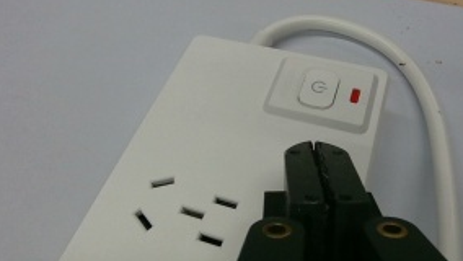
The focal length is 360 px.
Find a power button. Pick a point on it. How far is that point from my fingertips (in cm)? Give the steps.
Where the fingertips would meet: at (311, 170), depth ≈ 11.2 cm
Power button: at (315, 97), depth ≈ 13.4 cm
Forward = object depth − fingertip depth = 13.4 − 11.2 = 2.2 cm
Right of the fingertips ≈ 0.3 cm
Down from the fingertips ≈ -2.6 cm
Distance = √(forward² + right² + down²) = √(2.2² + 0.3² + (-2.6)²) = 3.4 cm
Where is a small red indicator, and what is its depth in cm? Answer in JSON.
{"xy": [356, 90], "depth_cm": 13.5}
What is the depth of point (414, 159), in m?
0.15
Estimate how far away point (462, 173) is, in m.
0.14
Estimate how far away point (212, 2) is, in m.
0.20
